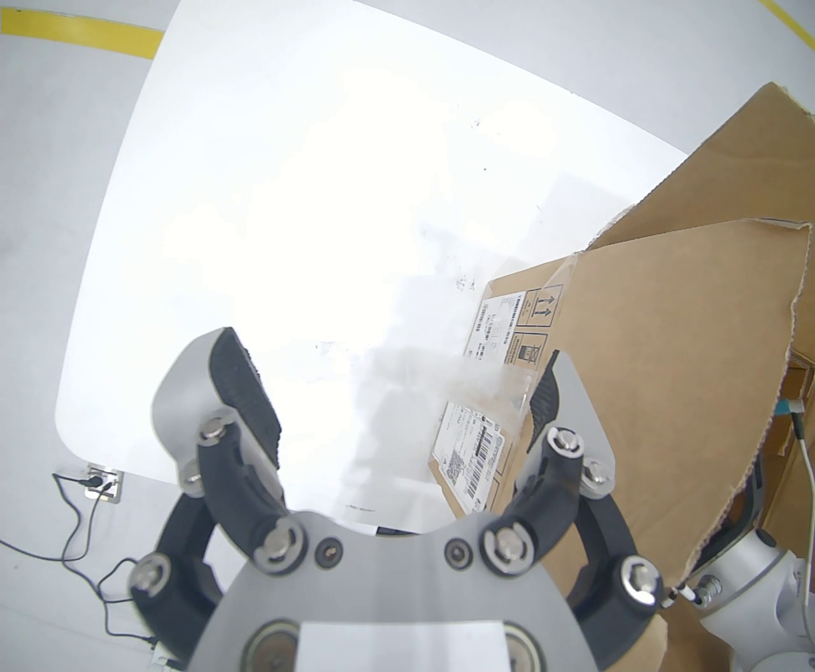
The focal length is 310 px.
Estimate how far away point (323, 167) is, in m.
0.332
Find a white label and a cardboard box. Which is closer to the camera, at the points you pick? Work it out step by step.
White label: at (468, 447), depth ≈ 27.6 cm
Cardboard box: at (683, 318), depth ≈ 12.4 cm
Depths: 12.4 < 27.6
Closer to the camera: cardboard box
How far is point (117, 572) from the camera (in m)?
0.861
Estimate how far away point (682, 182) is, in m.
0.153
